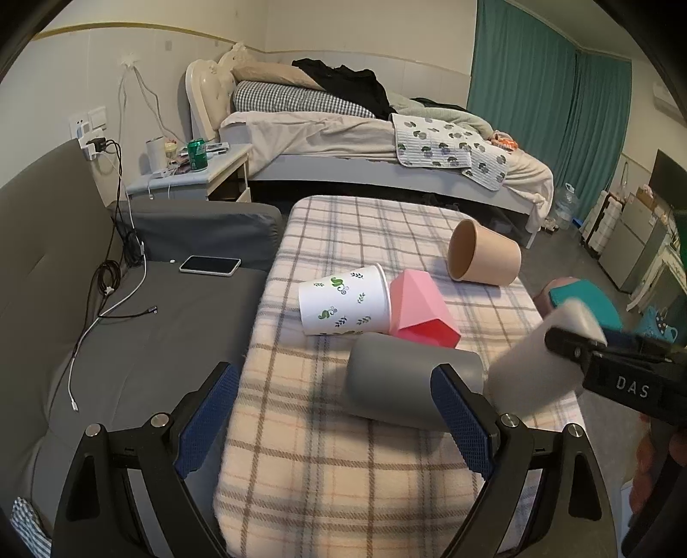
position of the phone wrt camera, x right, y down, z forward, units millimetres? (-365, -77, 633)
